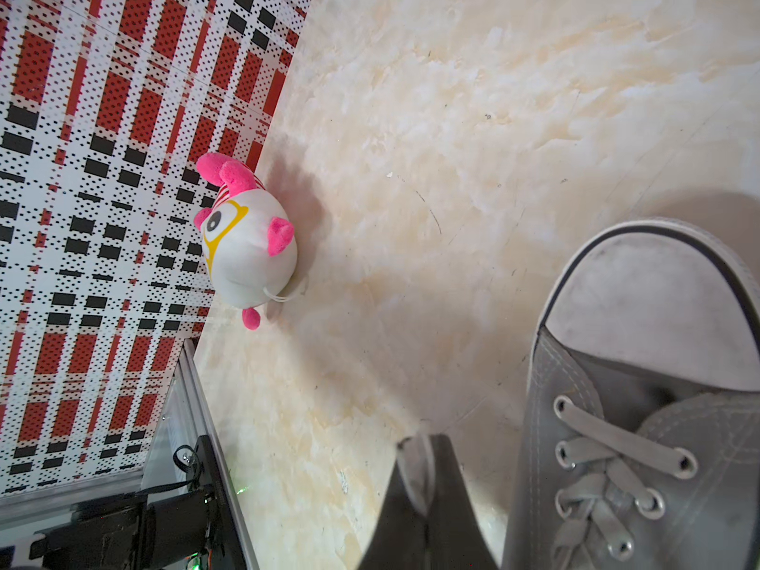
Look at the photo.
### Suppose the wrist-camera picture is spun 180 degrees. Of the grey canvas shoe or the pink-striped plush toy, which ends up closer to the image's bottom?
the pink-striped plush toy

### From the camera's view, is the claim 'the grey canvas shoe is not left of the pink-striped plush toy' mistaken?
no

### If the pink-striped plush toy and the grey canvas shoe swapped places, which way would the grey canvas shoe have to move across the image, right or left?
left

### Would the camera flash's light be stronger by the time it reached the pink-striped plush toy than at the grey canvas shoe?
no

